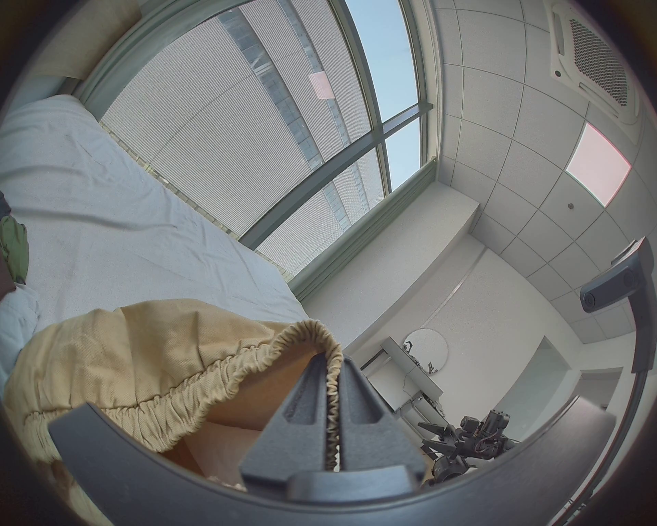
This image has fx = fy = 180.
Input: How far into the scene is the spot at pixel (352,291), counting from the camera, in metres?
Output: approx. 2.071 m
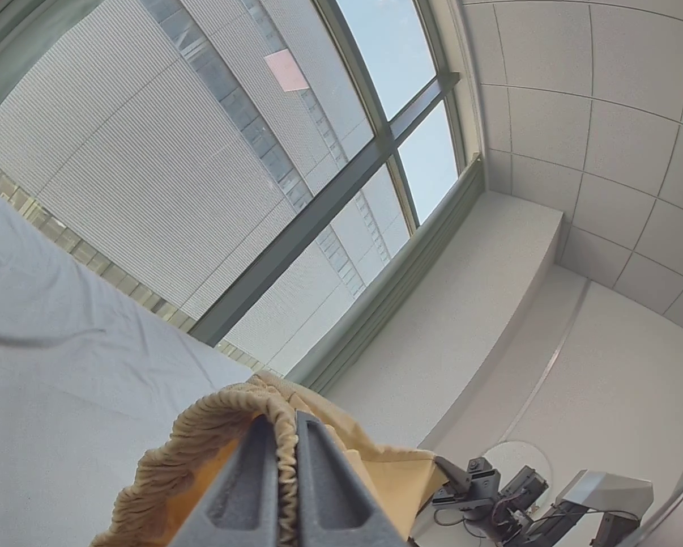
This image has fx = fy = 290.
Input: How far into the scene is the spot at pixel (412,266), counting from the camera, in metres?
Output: approx. 2.260 m
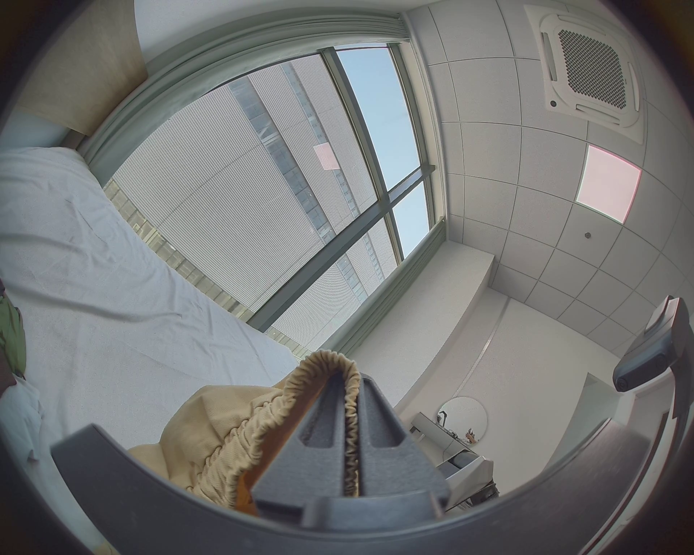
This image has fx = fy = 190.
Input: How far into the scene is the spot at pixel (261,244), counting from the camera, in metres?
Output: approx. 1.223 m
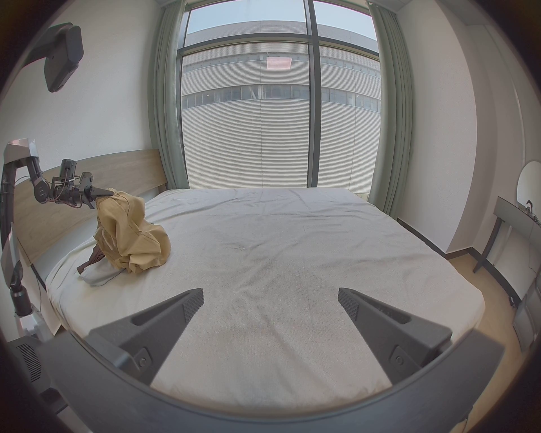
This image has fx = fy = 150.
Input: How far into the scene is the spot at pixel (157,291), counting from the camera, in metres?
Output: approx. 0.345 m
